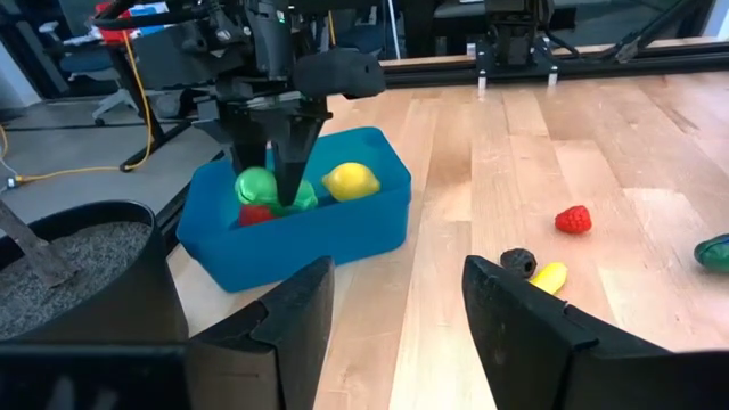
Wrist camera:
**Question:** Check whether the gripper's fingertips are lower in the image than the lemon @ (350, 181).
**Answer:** Yes.

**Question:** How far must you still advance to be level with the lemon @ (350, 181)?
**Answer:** About 8.8 in, forward only.

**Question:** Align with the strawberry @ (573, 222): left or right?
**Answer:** Right, I think.

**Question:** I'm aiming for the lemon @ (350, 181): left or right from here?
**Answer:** Left.

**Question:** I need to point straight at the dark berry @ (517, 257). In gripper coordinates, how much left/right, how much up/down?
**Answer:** The sideways and vertical offset from the gripper's axis to the dark berry @ (517, 257) is 3.9 in to the right and 2.8 in down.

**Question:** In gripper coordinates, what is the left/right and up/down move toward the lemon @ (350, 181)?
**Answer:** To line the gripper up with the lemon @ (350, 181) in its own frame, it should move 1.1 in to the left and 1.4 in down.

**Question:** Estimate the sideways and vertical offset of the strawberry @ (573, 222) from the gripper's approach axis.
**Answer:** The sideways and vertical offset from the gripper's axis to the strawberry @ (573, 222) is 6.2 in to the right and 2.3 in down.

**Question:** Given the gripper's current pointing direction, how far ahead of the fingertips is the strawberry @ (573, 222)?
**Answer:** About 7.2 in.

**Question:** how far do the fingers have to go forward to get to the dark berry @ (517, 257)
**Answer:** 5.8 in along the approach axis.

